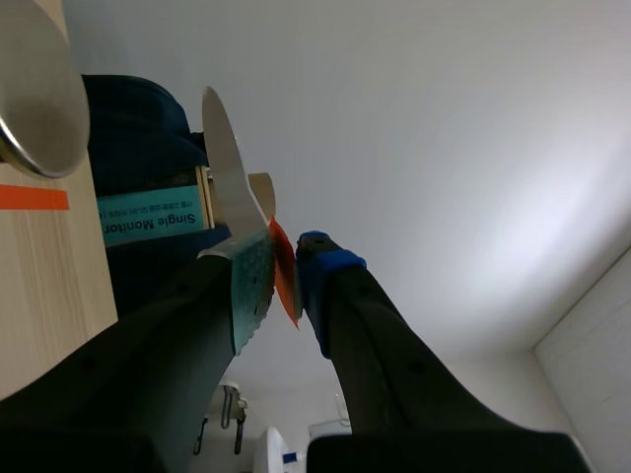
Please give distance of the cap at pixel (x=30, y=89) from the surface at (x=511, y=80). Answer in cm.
approx. 107.2 centimetres

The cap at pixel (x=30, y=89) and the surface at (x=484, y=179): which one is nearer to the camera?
the cap at pixel (x=30, y=89)

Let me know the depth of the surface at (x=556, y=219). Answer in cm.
approx. 141.1 centimetres

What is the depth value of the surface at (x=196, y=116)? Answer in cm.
approx. 91.1 centimetres

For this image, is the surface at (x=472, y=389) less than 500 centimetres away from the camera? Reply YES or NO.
YES

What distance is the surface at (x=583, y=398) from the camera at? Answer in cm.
approx. 205.9 centimetres

